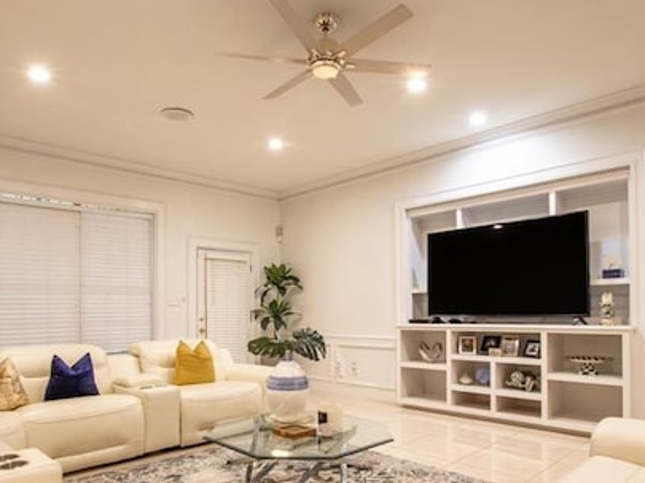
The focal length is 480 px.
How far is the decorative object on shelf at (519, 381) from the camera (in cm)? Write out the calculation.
Endpoints: (505, 378), (539, 384)
True size ≈ 32.8 cm
Size in pixels = sqrt((539 - 505)^2 + (384 - 378)^2) = 35 px
Depth = focal length * true size / size in pixels = 480 * 32.8 / 35 = 449.8 cm
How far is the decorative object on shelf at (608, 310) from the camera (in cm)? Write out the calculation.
Endpoints: (607, 292), (608, 325)
True size ≈ 28.0 cm
Size in pixels = sqrt((608 - 607)^2 + (325 - 292)^2) = 33 px
Depth = focal length * true size / size in pixels = 480 * 28.0 / 33 = 407.3 cm
